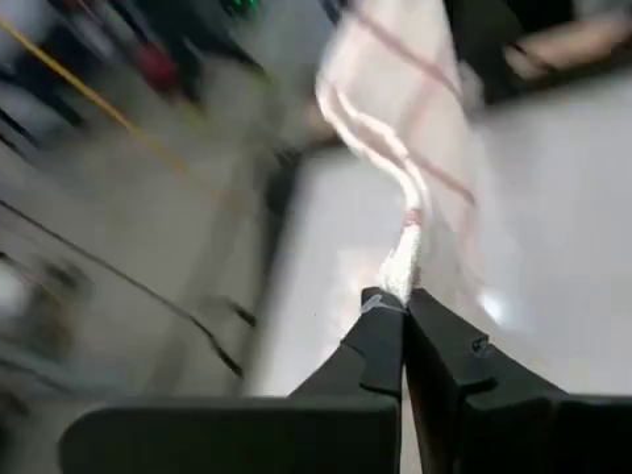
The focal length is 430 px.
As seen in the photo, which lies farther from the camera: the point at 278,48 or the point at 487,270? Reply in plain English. From the camera's viewpoint, the farther of the point at 278,48 and the point at 487,270 is the point at 278,48.
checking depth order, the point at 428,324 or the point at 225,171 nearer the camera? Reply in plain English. The point at 428,324 and the point at 225,171 differ in depth, and the closer of them is the point at 428,324.
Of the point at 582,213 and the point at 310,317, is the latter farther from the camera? Yes.
